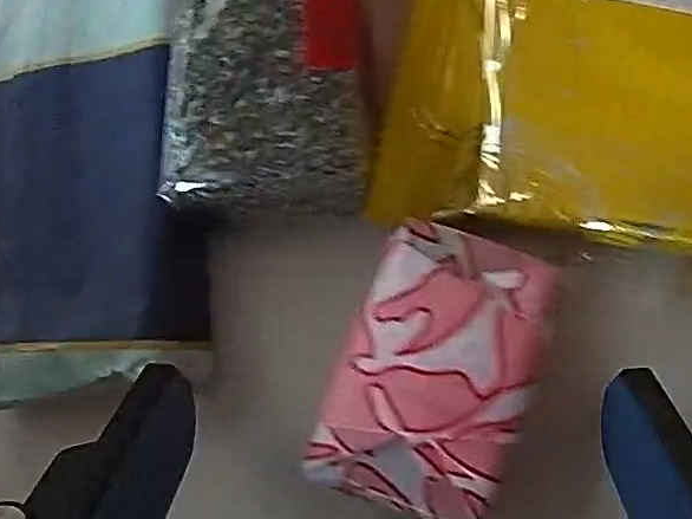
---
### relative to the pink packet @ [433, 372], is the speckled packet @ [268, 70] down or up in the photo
up

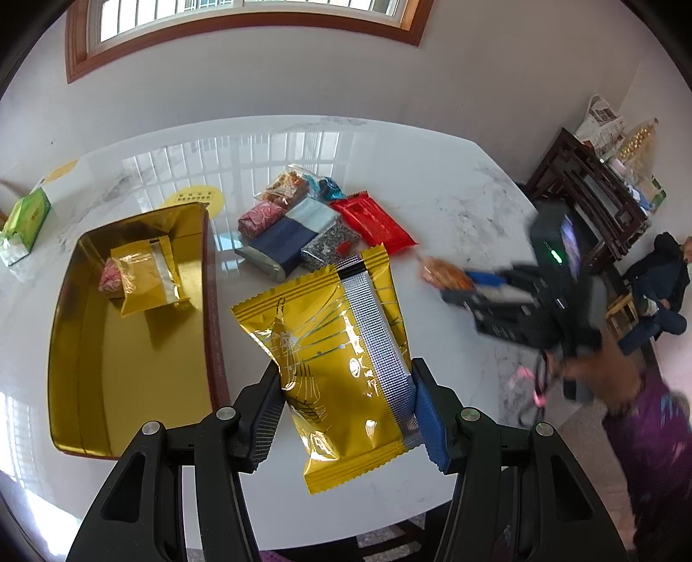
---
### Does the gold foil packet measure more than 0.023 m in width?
yes

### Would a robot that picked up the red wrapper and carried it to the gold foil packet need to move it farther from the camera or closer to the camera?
closer

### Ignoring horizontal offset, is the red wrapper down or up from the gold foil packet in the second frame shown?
up

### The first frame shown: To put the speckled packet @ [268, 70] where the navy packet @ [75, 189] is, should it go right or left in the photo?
left

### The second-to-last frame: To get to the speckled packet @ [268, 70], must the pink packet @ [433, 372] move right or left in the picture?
left

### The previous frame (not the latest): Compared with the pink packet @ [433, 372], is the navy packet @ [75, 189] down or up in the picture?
up

